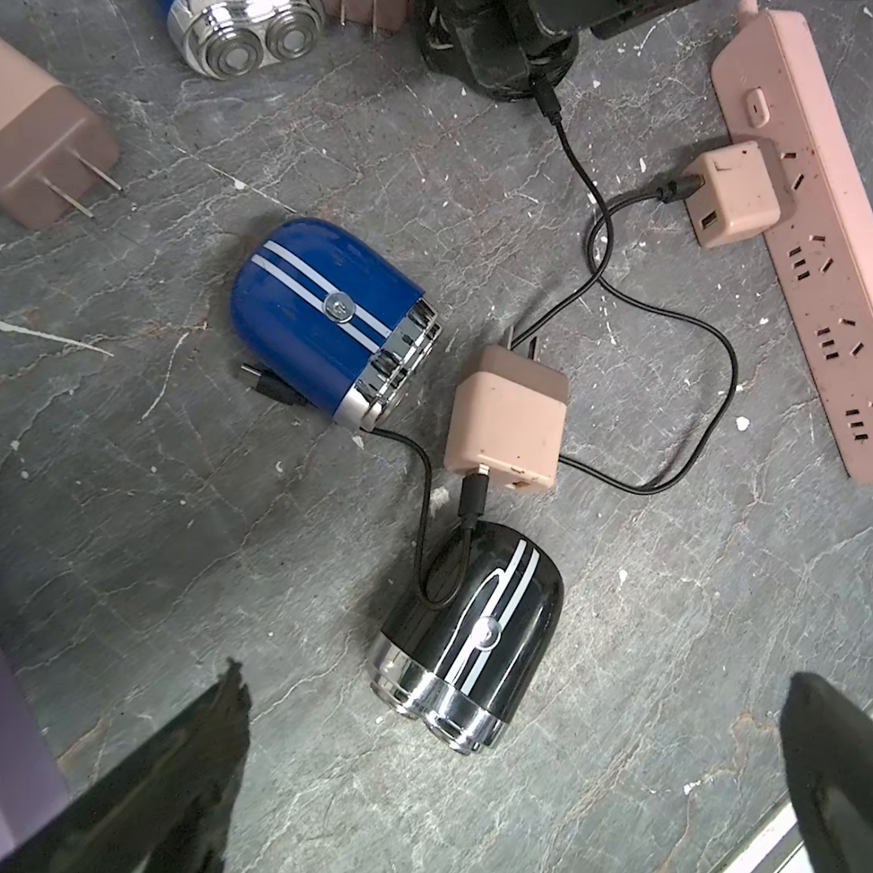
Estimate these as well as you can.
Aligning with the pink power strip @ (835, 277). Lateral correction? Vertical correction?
Jog 6 inches to the right and 1 inch up.

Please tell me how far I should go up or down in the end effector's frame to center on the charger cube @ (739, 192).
The TCP, moving up or down in the gripper's own frame to center on the charger cube @ (739, 192), needs to go 2 inches up.

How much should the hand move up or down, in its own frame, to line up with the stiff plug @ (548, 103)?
Offset is 4 inches up.

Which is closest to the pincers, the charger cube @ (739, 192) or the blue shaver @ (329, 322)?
Closer one's the blue shaver.

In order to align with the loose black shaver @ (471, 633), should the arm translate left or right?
I'm going with left.

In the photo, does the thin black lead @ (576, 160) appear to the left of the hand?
Nope.

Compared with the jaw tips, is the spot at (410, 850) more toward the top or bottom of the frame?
The spot at (410, 850) is nearer the bottom of the frame than the jaw tips.

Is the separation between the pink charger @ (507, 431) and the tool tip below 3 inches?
Nope.

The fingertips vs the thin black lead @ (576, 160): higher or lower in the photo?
In the photo, the fingertips appear lower than the thin black lead @ (576, 160).

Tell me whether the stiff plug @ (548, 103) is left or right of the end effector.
The answer is right.

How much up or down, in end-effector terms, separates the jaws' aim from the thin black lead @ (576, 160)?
Around 3 inches up, I think.

